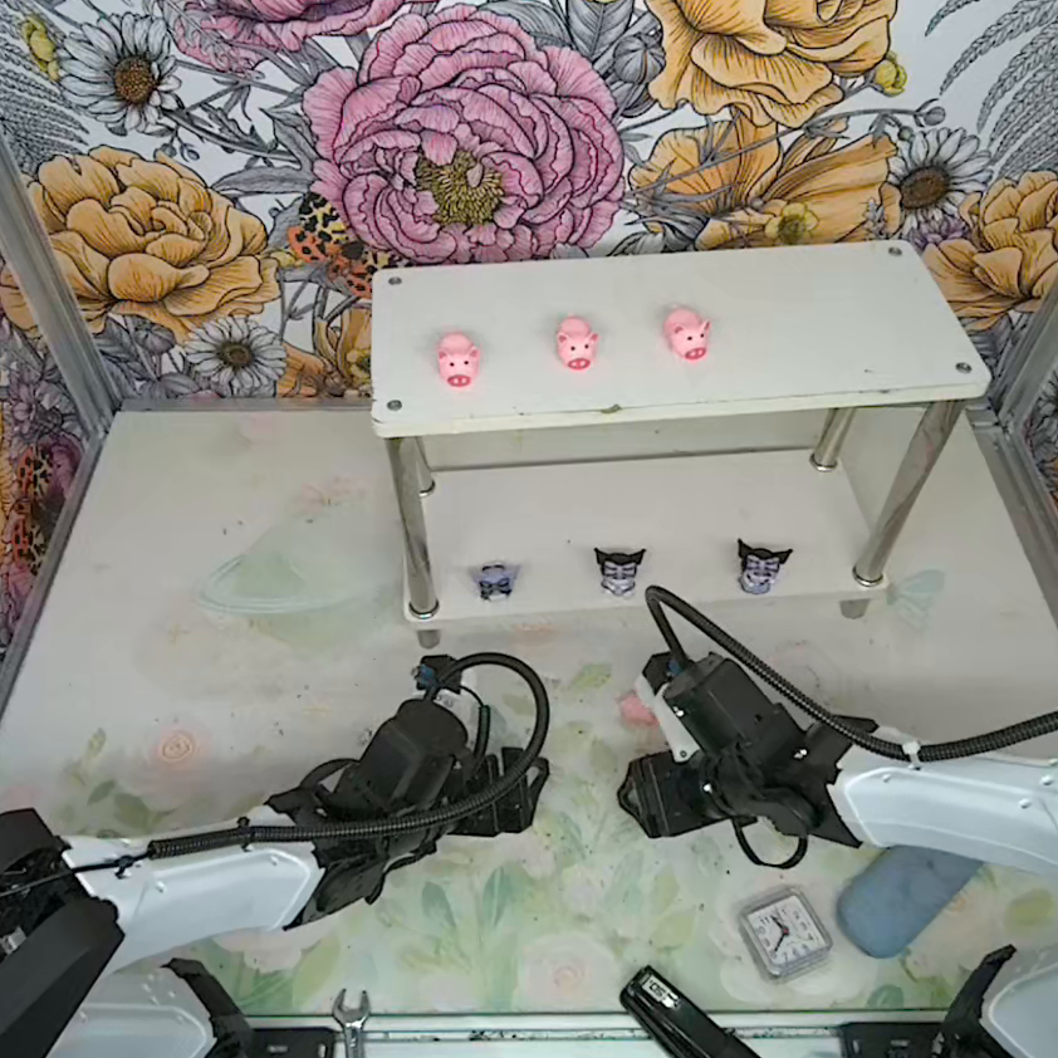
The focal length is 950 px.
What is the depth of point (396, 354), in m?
0.79
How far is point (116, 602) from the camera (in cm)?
103.4
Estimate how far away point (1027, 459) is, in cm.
125.5
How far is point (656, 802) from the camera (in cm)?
79.1
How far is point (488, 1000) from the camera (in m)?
0.79
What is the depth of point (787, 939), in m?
0.81
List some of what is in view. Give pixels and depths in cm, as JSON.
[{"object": "black white kuromi toy", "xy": [618, 569], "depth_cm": 93.8}, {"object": "small square white clock", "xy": [788, 935], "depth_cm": 80.6}]
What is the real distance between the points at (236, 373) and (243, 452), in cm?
12.0
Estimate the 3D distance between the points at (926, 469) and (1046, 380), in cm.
50.0
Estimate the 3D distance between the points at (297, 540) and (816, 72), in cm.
74.1
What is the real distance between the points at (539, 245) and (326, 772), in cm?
64.4
